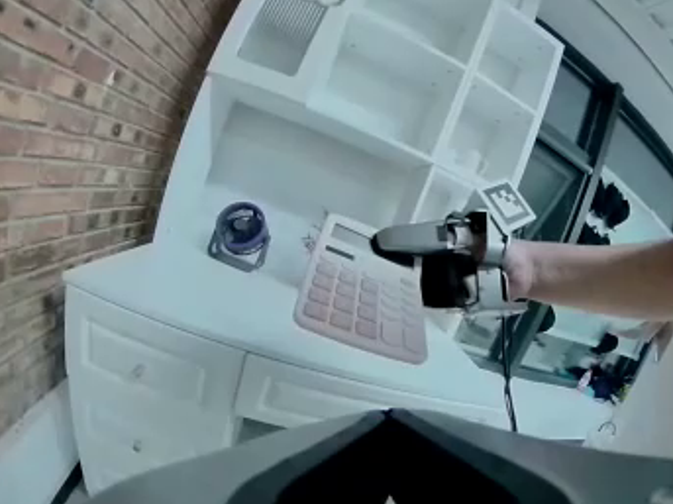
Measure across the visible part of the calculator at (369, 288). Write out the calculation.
Actual size ≈ 11.6 cm
Edges: (306, 269), (421, 304)
Size in the image = sqrt((421 - 306)^2 + (304 - 269)^2) = 120 px
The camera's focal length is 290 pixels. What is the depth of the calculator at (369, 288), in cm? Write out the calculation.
Distance from the camera = focal length * actual size / size in the image = 290 * 11.6 / 120 = 28.0 cm
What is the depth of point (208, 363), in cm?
49.3
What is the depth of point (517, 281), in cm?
32.6
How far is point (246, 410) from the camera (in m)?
0.53
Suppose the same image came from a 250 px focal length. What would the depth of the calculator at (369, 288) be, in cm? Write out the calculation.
Distance from the camera = focal length * actual size / size in the image = 250 * 11.6 / 120 = 24.2 cm
